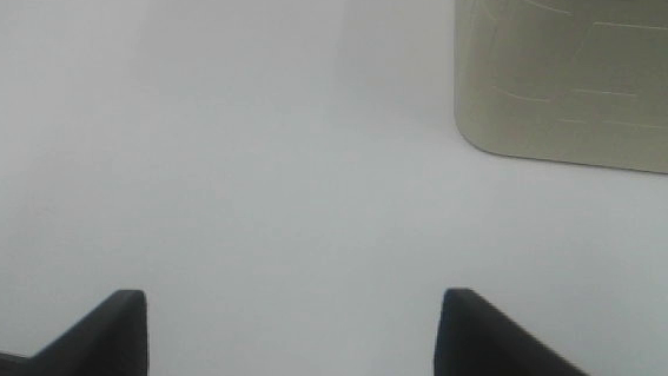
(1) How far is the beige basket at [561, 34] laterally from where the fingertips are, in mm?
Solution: 141 mm right.
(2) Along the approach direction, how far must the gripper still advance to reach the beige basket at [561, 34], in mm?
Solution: 202 mm.
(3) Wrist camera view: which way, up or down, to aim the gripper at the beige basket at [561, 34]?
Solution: Up.
